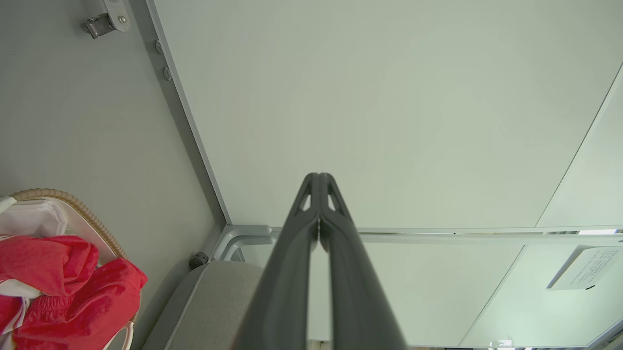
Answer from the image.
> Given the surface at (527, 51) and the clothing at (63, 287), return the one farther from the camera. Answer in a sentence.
It's the surface at (527, 51).
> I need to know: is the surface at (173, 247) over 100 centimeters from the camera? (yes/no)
no
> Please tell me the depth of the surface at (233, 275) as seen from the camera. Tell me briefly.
Around 68.0 centimeters.
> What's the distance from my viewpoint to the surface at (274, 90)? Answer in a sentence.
I'd say 63.5 centimeters.
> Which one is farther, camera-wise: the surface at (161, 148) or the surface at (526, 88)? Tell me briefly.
Probably the surface at (161, 148).
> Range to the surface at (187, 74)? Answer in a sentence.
The surface at (187, 74) sits about 62.8 centimeters away.
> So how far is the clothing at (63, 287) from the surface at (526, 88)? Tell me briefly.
Looks like 94.5 centimeters.
